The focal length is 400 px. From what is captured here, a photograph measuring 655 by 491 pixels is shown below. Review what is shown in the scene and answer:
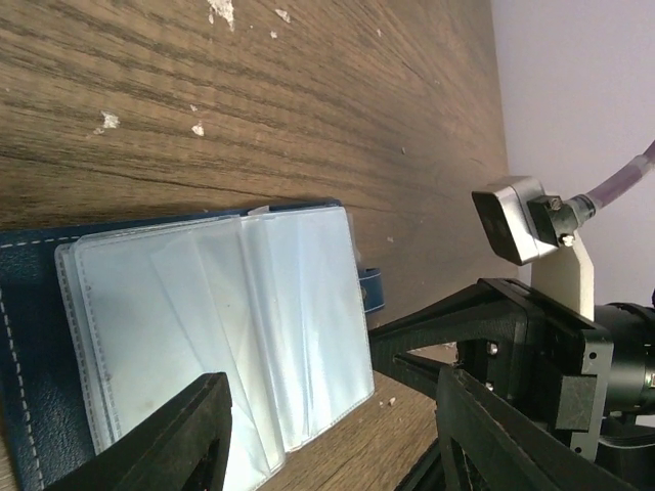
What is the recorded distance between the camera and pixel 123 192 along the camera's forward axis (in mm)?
122

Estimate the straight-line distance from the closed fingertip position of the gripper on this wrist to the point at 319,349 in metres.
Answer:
0.08

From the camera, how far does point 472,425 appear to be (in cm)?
7.1

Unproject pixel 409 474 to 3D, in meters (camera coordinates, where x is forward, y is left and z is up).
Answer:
(0.270, -0.053, -0.153)

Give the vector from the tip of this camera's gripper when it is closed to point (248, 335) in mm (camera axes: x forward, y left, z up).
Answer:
(50, 31, 4)

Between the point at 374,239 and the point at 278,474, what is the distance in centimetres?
14.2

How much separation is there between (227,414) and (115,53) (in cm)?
11.3

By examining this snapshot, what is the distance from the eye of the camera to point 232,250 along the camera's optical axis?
0.14 m

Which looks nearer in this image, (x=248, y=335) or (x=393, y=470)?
(x=248, y=335)

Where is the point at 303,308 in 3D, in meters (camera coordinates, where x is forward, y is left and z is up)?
(0.168, 0.012, -0.025)

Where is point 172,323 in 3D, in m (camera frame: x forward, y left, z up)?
(0.121, 0.048, -0.023)

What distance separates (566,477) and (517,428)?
12 mm

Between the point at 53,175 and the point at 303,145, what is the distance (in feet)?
0.38

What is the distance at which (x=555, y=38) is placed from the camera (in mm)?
667

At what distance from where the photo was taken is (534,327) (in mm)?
193

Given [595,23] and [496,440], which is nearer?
[496,440]

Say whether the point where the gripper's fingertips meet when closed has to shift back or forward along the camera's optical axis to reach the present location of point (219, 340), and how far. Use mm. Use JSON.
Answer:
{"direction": "forward", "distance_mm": 39}

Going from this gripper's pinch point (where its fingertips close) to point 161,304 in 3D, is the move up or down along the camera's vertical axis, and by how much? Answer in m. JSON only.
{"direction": "up", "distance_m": 0.018}

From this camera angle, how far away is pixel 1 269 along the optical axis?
9.5 cm

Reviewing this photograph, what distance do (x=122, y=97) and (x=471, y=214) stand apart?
1.296 feet

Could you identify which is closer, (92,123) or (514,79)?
(92,123)

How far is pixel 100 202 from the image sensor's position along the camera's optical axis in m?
0.12

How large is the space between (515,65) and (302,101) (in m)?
0.65

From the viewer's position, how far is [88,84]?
0.12 m

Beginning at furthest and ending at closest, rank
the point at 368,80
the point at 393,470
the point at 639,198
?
the point at 639,198
the point at 368,80
the point at 393,470

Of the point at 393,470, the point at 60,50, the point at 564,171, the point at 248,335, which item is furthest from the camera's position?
the point at 564,171

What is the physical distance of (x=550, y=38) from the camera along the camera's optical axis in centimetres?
67.1
